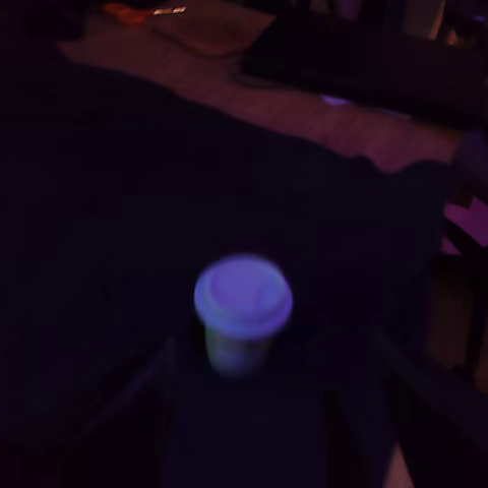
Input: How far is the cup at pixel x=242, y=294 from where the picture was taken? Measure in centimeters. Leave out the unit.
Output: 16
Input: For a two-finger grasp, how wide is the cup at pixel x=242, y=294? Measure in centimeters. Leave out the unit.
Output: 3
